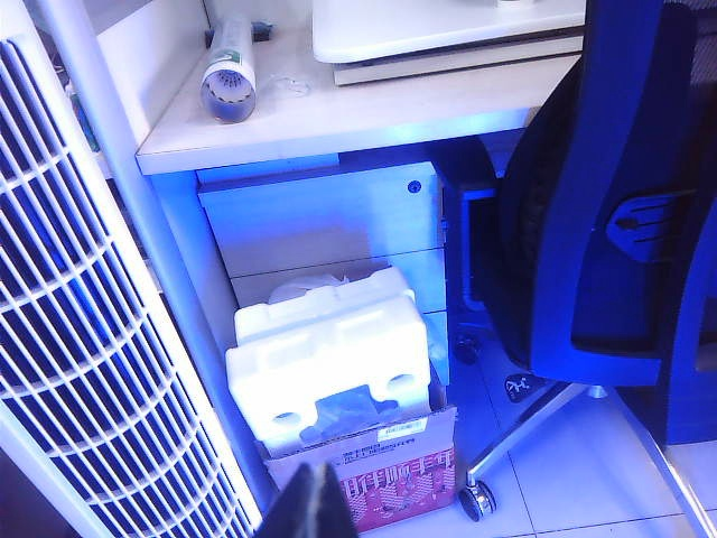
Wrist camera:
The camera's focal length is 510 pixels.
front-most of the foam block at (x=329, y=359), the chair at (x=604, y=223):
the chair
point-to-point distance the table at (x=336, y=113)–the spot at pixel (x=552, y=133):
255 millimetres
the table at (x=336, y=113) depth estimate:
630 millimetres
the white drawer cabinet at (x=325, y=212) camera distance:
799 millimetres
